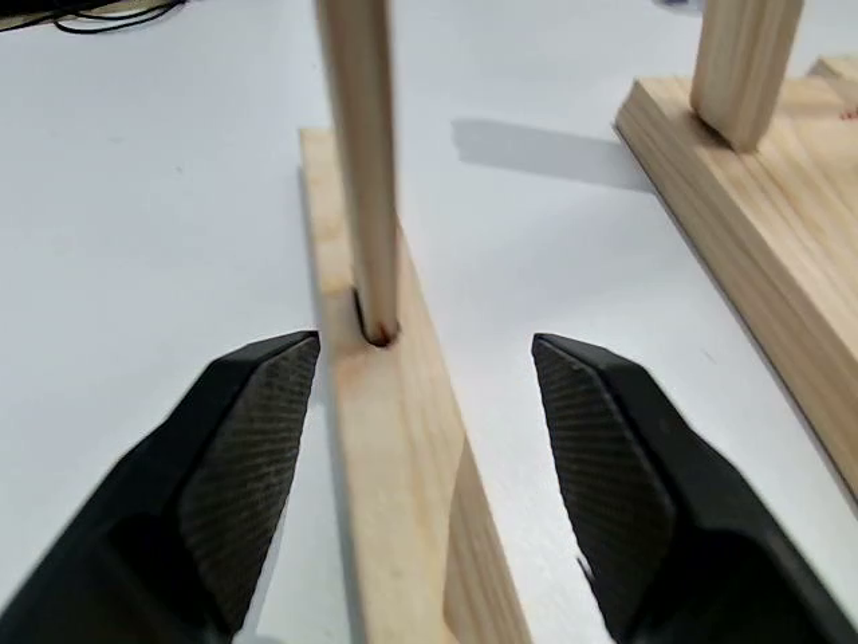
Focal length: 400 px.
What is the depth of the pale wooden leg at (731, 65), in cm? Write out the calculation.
Actual span: about 3.5 cm
Opposite edges: (698, 57), (783, 79)
Apparent span = sqrt((783 - 698)^2 + (79 - 57)^2) = 88 px
Distance = focal length * actual span / apparent span = 400 * 3.5 / 88 = 15.9 cm
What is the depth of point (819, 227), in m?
0.15
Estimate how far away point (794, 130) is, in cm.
18.5
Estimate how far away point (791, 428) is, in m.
0.14
